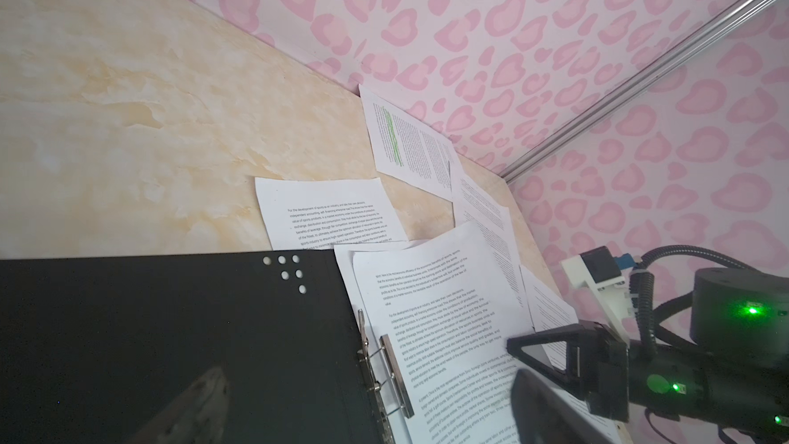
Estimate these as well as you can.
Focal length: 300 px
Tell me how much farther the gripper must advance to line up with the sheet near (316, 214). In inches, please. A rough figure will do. 10 inches
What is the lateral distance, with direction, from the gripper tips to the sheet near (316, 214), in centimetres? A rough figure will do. Left: 5 centimetres
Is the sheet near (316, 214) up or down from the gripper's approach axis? Down
